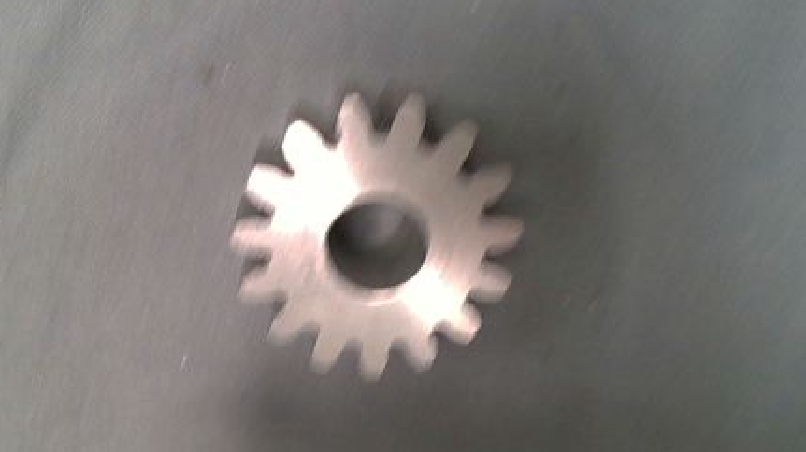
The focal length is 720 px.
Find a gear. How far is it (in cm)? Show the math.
Position in the image: (399, 172)
Endpoints: (312, 364), (423, 142)
Span in pixels = sqrt((423 - 312)**2 + (364 - 142)**2) = 248 px
Physical span ~ 3.7 cm
Distance = focal length * physical span / span in pixels = 720 * 3.7 / 248 = 10.7 cm
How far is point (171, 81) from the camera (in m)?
0.12
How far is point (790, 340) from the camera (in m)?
0.14
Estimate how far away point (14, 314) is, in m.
0.14
